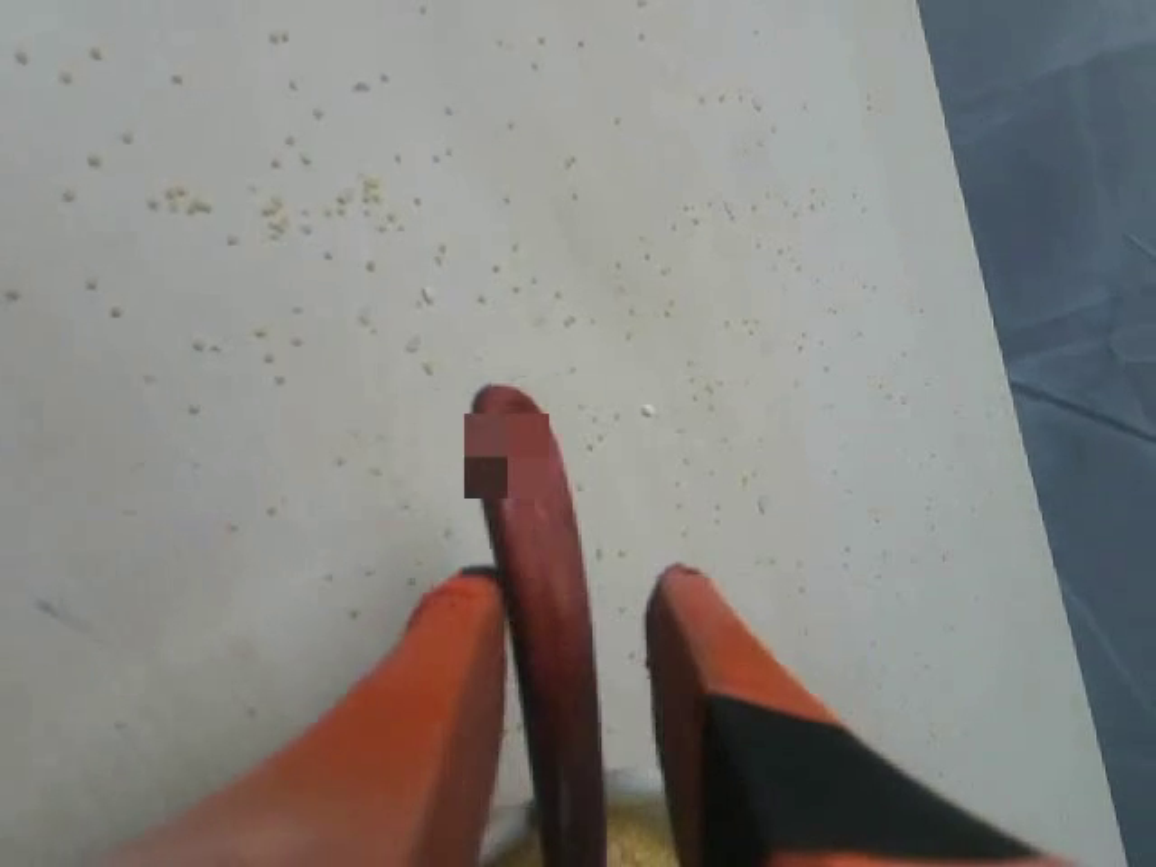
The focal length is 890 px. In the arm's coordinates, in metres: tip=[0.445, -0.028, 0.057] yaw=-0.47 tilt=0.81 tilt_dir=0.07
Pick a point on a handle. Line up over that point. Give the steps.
Handle: at (551, 671)
Spot straight below the gripper: (560, 622)
Offset right in the image ≈ -0.001 m
Offset up in the image ≈ -0.006 m
Image right, in the arm's axes = (cos(yaw), sin(yaw)) = (cos(-0.47), sin(-0.47)) = (0.892, -0.453)
Image up, in the arm's axes = (-sin(yaw), cos(yaw)) = (0.453, 0.892)
Move = offset right · image right + offset up · image up = -0.001 · (0.892, -0.453) + (-0.006) · (0.453, 0.892) = (-0.004, -0.005) m
New position = tip + move = (0.445, -0.028) + (-0.004, -0.005) = (0.441, -0.033) m
Distance to move = √((-0.004)² + (-0.005)²) = 0.006 m
Lined up before the move (within 0.02 m)? 0.006 < 0.02, so yes
